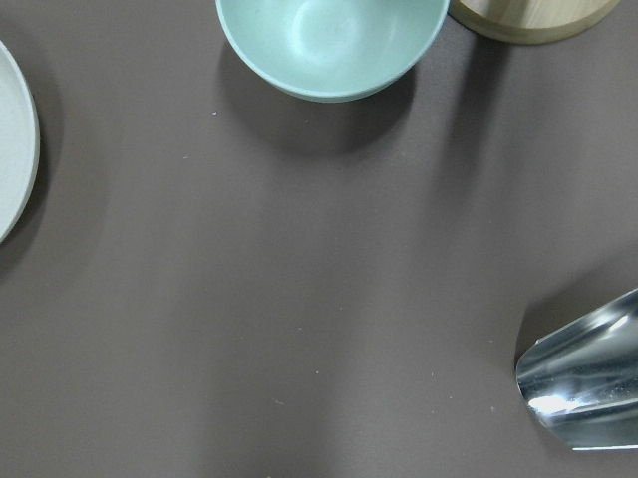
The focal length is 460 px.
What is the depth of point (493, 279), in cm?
30.4
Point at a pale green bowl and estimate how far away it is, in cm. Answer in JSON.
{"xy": [322, 50], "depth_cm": 31.6}
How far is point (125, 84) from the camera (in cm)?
32.5
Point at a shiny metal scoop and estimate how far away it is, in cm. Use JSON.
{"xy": [576, 375], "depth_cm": 28.6}
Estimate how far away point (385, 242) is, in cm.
30.9
